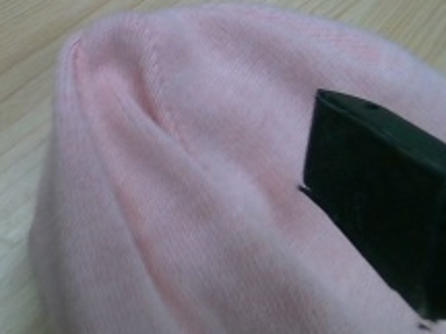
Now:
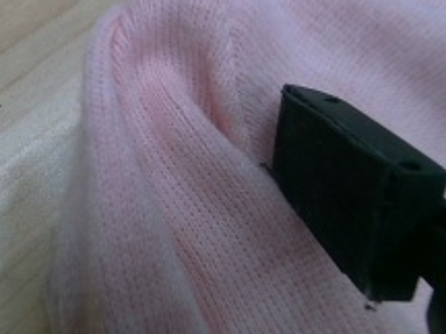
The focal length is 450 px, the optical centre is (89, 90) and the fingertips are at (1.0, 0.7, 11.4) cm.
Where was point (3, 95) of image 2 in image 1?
out of view
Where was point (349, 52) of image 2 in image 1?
[243, 62]
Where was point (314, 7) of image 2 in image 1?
[217, 31]
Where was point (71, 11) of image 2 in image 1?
[54, 42]
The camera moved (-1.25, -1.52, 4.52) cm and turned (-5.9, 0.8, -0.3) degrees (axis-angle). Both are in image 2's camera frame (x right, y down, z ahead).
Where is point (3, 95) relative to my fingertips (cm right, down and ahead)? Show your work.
In image 1: out of view, so can't triangulate
Depth ~ 14.7 cm
Right of the camera = (x - centre x) * depth / focal length = (3 - 89) * 14.7 / 450 = -2.8 cm
Down from the camera = (y - centre y) * depth / focal length = (95 - 90) * 14.7 / 450 = 0.2 cm
From the fingertips = (right, down, depth) - fingertips = (-2.8, 0.2, 14.7) - (1.0, 0.7, 11.4) = (-3.8, -0.5, 3.3) cm
Would the fingertips close on that exact spot? no
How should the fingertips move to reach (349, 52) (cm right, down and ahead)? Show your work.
In image 1: (243, 62)
Lens distortion: small
With the camera's turn undone = (243, 62) rotated by (5.9, -0.8, 0.3) degrees = (238, 16)
Shift in x = 238 - 349 = -111 px
Pixels from centre = 238 - 89 = 149 px
Depth = (focal length * move right - pixels from centre * move ahead) / shift = (450 * (-1.25) - 149 * 4.52) / (-111) = (-562.5 - 673.48) / (-111) = -1235.98 / (-111) = 11.1 cm
Right of the camera = (x - centre x) * depth / focal length = (349 - 89) * 11.1 / 450 = 6.4 cm
Down from the camera = (y - centre y) * depth / focal length = (52 - 90) * 11.1 / 450 = -0.9 cm
From the fingertips = (right, down, depth) - fingertips = (6.4, -0.9, 11.1) - (1.0, 0.7, 11.4) = (5.4, -1.6, -0.3) cm
Would the fingertips close on that exact spot? no
